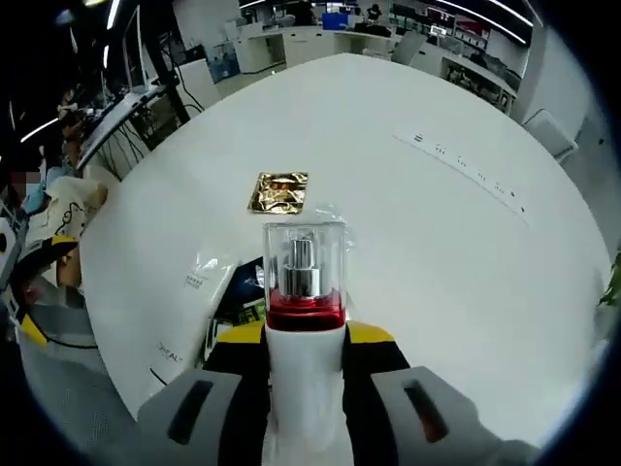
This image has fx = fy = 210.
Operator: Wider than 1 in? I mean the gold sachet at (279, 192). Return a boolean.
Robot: true
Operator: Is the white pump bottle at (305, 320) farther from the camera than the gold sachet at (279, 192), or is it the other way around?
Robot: the gold sachet
